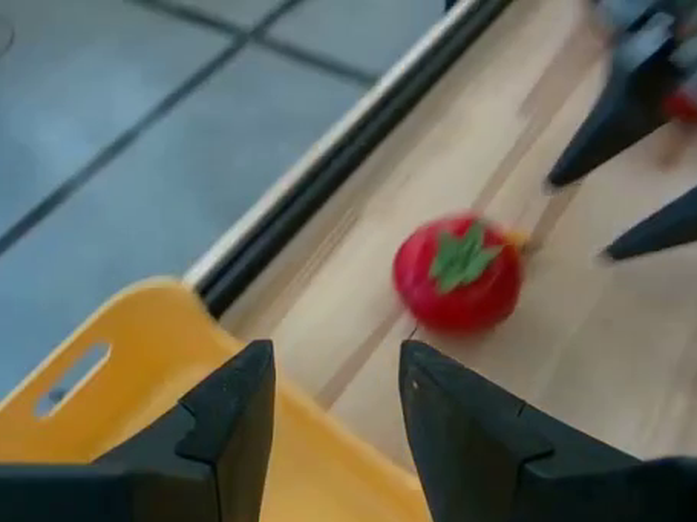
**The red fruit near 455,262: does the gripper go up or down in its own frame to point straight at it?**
down

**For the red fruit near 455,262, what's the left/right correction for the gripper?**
70 mm to the right

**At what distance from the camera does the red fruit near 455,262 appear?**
roughly 251 mm

